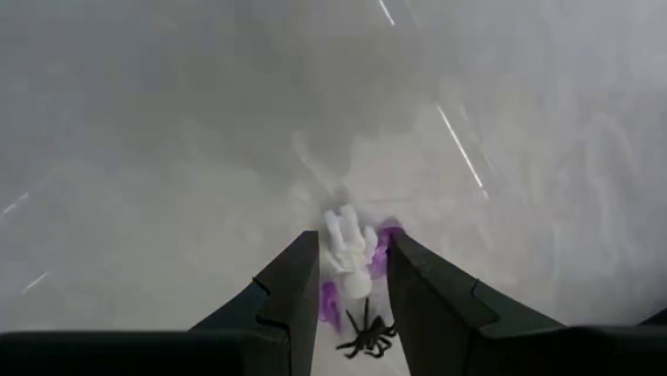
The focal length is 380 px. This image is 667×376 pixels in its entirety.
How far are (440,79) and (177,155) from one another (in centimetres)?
9.2

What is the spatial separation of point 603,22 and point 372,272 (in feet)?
0.405

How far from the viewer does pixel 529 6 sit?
12.4 cm

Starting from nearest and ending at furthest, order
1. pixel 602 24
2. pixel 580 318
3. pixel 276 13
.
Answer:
pixel 276 13
pixel 602 24
pixel 580 318

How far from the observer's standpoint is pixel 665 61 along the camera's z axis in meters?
0.145

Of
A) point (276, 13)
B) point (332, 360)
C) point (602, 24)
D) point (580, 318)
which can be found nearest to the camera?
point (276, 13)

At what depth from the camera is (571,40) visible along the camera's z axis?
0.437ft

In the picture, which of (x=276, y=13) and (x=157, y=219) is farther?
(x=157, y=219)

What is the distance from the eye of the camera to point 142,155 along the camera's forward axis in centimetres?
12.2

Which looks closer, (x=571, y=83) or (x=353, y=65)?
(x=353, y=65)

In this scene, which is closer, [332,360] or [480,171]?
[480,171]

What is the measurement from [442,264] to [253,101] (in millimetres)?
75

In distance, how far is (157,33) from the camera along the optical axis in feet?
0.340

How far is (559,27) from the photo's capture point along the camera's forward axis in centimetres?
13.0

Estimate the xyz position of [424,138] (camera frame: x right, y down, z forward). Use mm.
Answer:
(33, -18, 141)

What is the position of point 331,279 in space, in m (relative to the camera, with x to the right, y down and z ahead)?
(-0.001, 0.038, 0.157)

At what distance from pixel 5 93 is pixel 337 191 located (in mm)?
104

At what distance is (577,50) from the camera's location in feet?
0.445

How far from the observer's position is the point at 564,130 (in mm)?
151

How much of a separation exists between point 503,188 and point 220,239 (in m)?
0.116

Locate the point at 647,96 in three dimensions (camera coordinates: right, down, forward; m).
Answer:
(0.124, -0.036, 0.152)

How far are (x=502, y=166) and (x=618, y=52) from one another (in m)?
0.056

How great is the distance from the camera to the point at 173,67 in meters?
0.110
